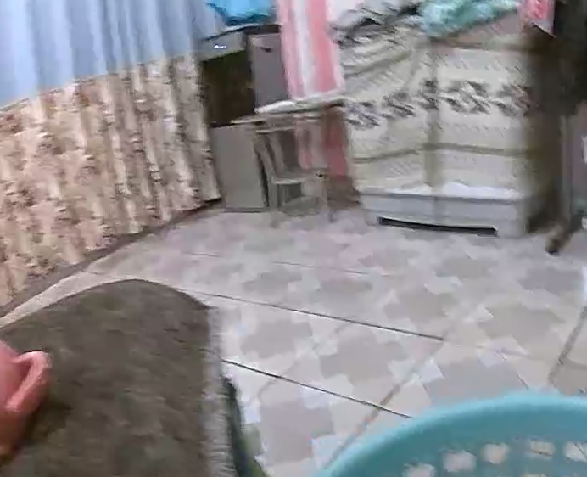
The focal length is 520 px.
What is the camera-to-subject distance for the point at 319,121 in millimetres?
2532

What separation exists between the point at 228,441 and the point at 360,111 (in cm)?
188.2

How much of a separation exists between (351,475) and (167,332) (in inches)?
10.15

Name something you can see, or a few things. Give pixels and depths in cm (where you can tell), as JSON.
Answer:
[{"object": "light blue mesh basket", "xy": [522, 449]}, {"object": "tiled floor", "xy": [522, 330], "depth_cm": 122.4}]

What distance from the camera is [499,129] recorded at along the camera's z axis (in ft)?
5.65

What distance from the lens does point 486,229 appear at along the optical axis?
193.6 cm

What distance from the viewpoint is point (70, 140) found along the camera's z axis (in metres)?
2.55

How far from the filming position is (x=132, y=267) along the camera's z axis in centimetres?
244.8

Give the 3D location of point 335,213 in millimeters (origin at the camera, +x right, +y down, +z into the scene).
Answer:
(199, -120, 2530)

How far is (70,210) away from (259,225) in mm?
1030

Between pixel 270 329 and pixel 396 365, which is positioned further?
pixel 270 329

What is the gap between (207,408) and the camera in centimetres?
36.9

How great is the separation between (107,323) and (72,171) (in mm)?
2413

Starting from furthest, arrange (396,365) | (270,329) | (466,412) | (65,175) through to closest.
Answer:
(65,175) → (270,329) → (396,365) → (466,412)

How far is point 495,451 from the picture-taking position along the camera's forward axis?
25.1 cm

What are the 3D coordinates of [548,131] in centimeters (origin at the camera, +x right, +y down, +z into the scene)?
(91.4, -44.0, 177.4)

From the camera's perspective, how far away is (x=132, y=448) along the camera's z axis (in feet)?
0.94

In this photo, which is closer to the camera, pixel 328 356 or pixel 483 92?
pixel 328 356
